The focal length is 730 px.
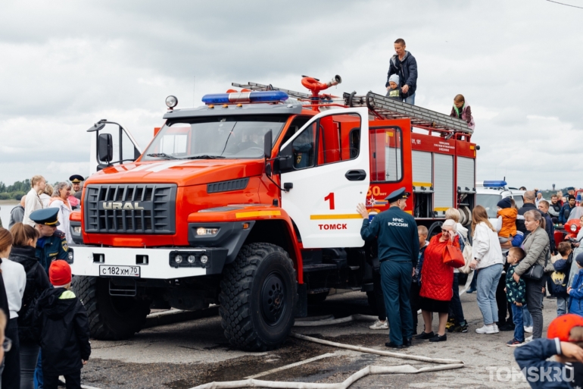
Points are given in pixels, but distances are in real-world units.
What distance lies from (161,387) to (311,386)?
1465 mm

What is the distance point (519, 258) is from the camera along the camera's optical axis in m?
9.09

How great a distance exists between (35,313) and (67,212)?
531 cm

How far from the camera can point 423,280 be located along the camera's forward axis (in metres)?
9.32

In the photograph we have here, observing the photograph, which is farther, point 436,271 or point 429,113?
point 429,113

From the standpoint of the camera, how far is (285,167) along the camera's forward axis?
361 inches

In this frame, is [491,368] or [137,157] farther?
[137,157]

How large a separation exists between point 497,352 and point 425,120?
520 centimetres

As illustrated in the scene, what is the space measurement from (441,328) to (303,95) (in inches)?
193

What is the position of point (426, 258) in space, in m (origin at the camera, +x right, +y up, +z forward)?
(1.72, -0.81, 9.31)

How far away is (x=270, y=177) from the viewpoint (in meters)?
9.10

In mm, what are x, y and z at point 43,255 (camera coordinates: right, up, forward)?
(-2679, -654, 7918)

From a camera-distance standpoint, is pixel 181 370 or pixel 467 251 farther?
pixel 467 251

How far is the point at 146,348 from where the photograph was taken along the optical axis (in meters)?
8.80

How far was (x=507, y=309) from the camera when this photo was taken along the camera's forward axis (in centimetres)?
1127

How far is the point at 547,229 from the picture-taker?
14.4m

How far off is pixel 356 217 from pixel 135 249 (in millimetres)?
2976

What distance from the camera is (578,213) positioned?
17359 mm

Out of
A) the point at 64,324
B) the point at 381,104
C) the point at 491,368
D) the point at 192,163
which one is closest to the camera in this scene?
the point at 64,324

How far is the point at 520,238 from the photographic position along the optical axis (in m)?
10.5

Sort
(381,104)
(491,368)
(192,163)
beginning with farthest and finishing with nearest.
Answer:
(381,104), (192,163), (491,368)

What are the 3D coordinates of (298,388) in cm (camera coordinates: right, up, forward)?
(6, -170, 643)

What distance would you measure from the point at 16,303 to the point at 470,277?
8.96 metres
